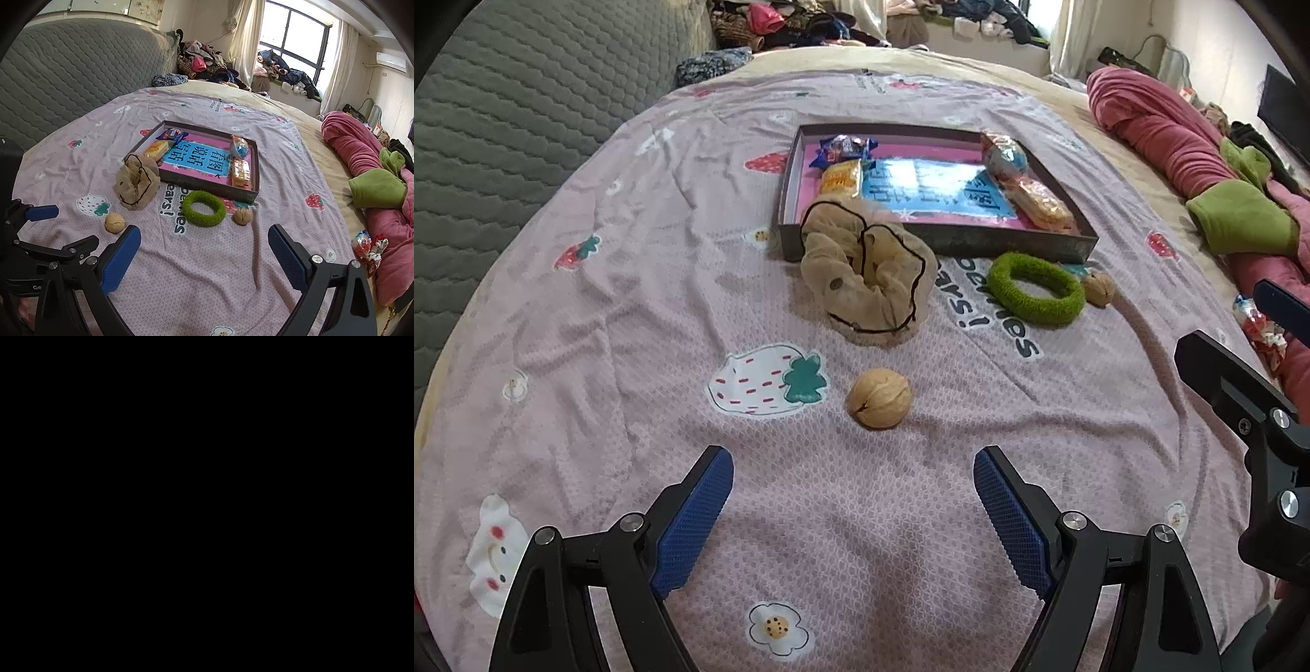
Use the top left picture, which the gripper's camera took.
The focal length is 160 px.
| the shallow rectangular tray at pixel column 255, row 165 distance from lens (mm) | 395 |
| the spot at pixel column 324, row 82 distance from lens (mm) | 1931 |
| the spot at pixel column 227, row 199 distance from lens (mm) | 324 |
| the spot at pixel column 211, row 107 distance from lens (mm) | 718 |
| the spot at pixel column 226, row 145 distance from lens (mm) | 476 |
| the spot at pixel column 148, row 59 distance from lens (mm) | 925 |
